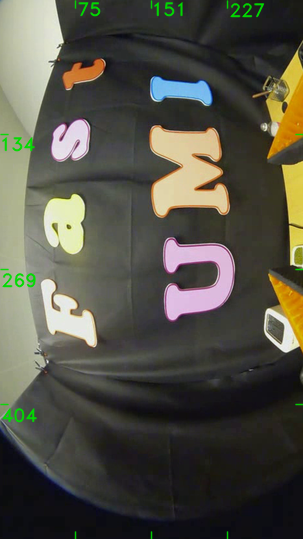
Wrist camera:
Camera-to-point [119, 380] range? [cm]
90.5
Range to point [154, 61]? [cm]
64.0
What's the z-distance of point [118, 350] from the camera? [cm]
87.0
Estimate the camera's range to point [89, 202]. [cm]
79.8
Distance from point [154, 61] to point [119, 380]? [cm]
158.9
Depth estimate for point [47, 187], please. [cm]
82.0
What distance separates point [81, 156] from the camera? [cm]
76.6
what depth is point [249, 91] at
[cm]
61.5
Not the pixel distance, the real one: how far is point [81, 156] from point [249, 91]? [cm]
99.8
